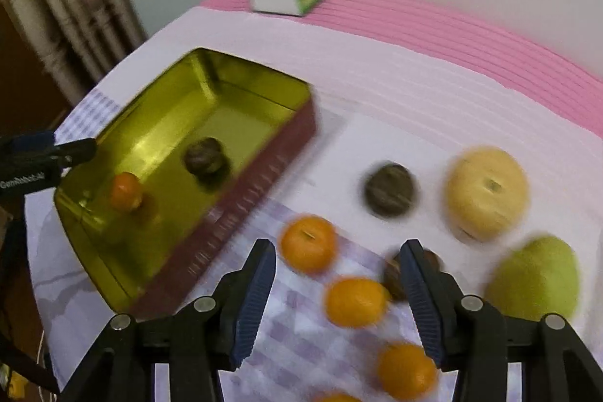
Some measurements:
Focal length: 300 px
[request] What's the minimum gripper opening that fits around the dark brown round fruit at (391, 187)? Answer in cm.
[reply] 4.1 centimetres.
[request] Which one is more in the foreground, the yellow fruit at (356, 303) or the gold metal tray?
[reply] The yellow fruit.
